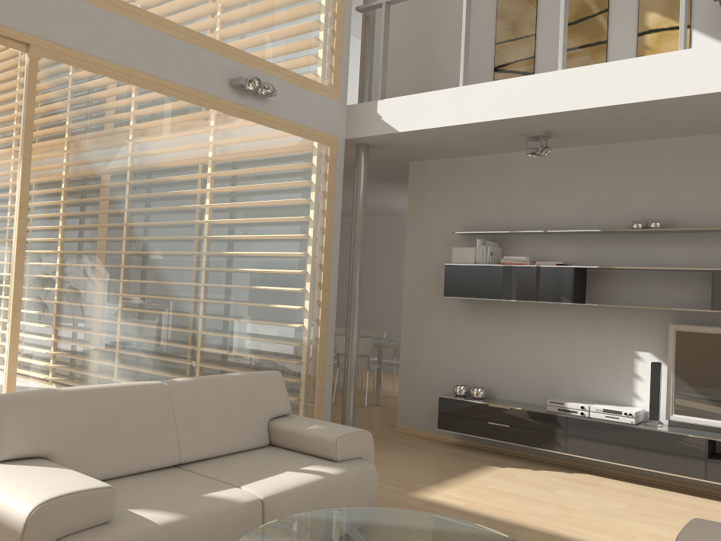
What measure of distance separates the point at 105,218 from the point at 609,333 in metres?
3.95

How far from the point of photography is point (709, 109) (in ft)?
14.8

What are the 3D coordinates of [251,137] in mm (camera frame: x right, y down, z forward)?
(-818, -1001, 5068)

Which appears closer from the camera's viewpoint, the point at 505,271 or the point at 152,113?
the point at 152,113

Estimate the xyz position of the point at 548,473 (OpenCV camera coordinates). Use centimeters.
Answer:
(149, 161, 536)

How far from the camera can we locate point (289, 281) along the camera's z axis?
214 inches

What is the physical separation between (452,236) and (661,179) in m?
1.92

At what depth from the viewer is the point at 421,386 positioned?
6604 millimetres

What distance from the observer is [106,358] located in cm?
416

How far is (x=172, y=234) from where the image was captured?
452 centimetres

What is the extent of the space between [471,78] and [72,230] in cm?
404

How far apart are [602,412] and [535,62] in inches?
122

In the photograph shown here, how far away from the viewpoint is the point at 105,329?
415 cm

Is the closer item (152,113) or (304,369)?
(152,113)

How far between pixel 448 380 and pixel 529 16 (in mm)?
3432

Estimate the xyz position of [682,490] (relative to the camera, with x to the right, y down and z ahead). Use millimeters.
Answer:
(2417, 1651, 5075)

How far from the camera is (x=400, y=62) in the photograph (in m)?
6.98

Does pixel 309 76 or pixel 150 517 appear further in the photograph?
pixel 309 76

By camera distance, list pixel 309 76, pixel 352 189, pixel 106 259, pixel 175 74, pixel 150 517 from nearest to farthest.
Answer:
1. pixel 150 517
2. pixel 106 259
3. pixel 175 74
4. pixel 309 76
5. pixel 352 189

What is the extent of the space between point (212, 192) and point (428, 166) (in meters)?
2.62

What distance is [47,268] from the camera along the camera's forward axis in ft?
12.7

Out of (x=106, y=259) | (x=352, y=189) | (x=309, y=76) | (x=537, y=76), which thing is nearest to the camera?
(x=106, y=259)

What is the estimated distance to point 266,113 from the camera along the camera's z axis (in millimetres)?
5180
